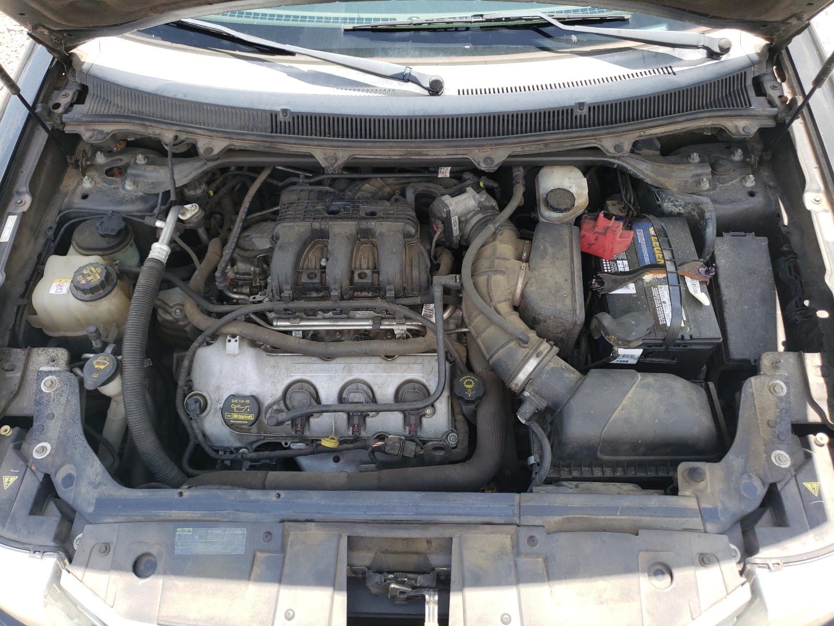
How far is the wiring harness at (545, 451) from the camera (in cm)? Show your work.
Edge pixels: (529, 421), (531, 491)
Actual size ≈ 12.0 cm
Apparent size = √((531 − 529)² + (491 − 421)²) = 70 px
Focal length ≈ 630 px
Distance = focal length × actual size / apparent size = 630 × 12.0 / 70 = 108.0 cm
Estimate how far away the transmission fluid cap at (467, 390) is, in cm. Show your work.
Edge pixels: (468, 372), (468, 405)
Actual size ≈ 6.1 cm
Apparent size = 405 − 372 = 33 px
Distance = focal length × actual size / apparent size = 630 × 6.1 / 33 = 116.5 cm
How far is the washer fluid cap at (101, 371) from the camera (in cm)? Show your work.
Edge pixels: (101, 352), (101, 386)
Actual size ≈ 5.9 cm
Apparent size = 386 − 352 = 34 px
Distance = focal length × actual size / apparent size = 630 × 5.9 / 34 = 109.3 cm
